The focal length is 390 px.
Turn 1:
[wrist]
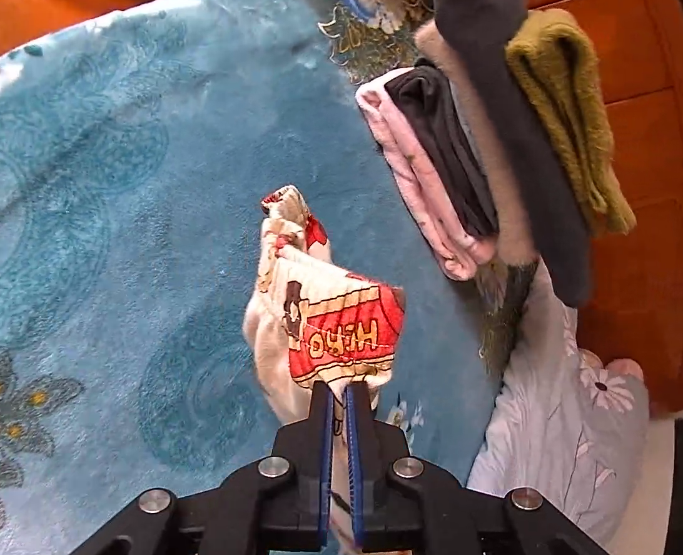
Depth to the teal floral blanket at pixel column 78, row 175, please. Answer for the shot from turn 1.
Looks like 4.9 inches.

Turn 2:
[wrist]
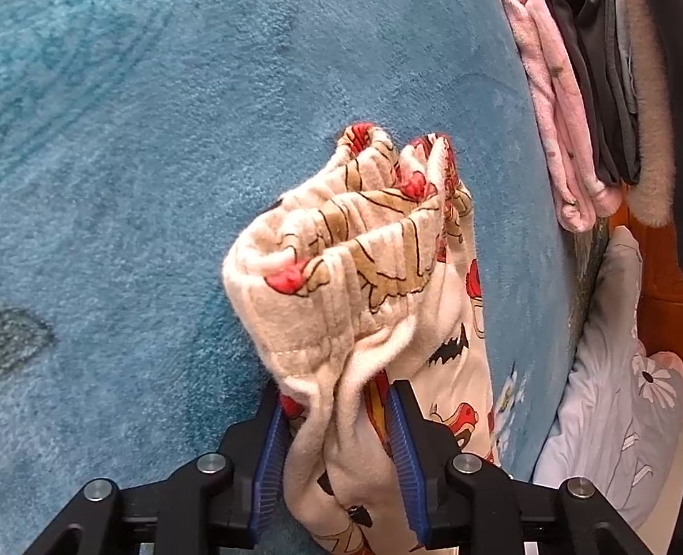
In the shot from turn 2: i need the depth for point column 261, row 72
Roughly 4.2 inches from the viewpoint.

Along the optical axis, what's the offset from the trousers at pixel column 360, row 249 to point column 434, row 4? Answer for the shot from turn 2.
by 3.3 inches

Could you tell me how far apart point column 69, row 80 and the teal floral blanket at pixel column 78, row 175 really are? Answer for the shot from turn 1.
It comes to 1.8 inches.

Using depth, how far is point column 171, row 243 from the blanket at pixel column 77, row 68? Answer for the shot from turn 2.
About 2.1 inches.

